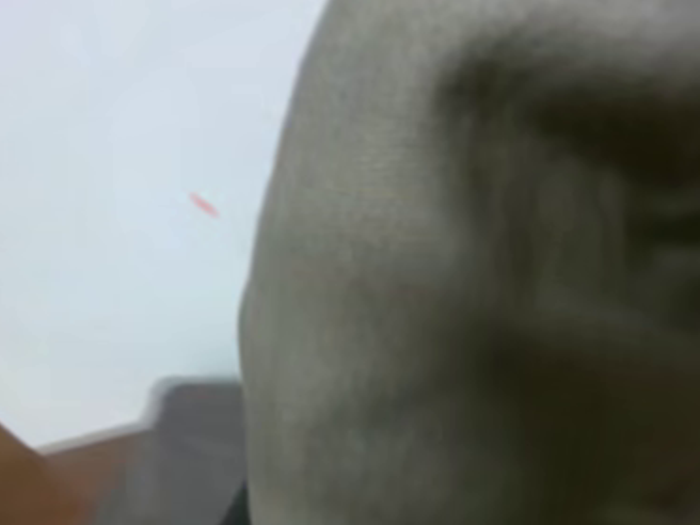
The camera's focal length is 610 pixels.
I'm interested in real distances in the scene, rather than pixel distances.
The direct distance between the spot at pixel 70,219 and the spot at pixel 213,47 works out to 157 millimeters.
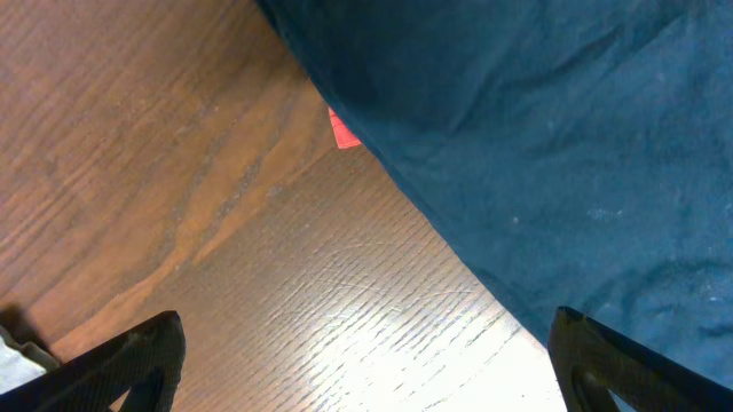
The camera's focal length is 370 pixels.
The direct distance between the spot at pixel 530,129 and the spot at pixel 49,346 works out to 321 millimeters.
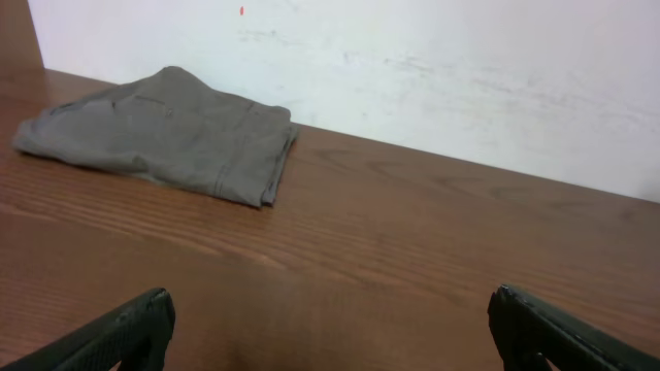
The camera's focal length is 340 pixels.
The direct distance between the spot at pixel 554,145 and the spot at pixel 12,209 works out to 745 millimeters.
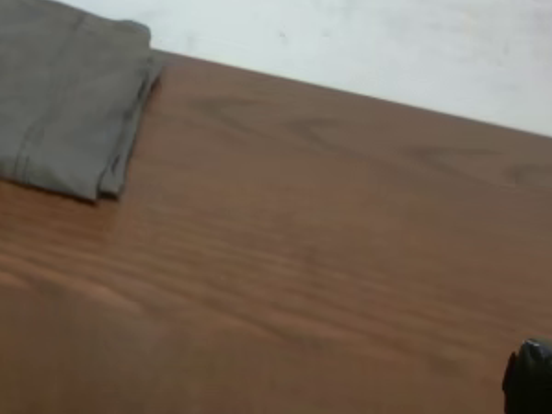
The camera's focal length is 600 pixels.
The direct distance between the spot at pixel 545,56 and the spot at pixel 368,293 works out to 352 millimeters.
